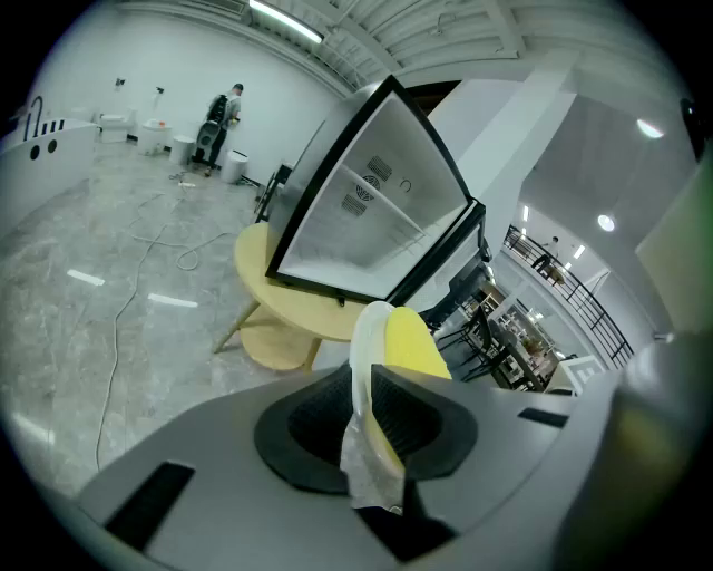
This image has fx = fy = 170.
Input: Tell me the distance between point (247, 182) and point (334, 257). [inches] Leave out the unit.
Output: 129.1
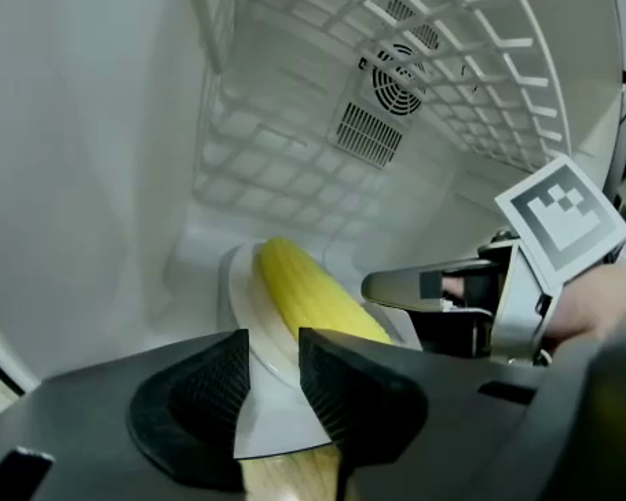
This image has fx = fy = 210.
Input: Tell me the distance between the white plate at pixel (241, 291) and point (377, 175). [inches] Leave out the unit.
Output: 8.6
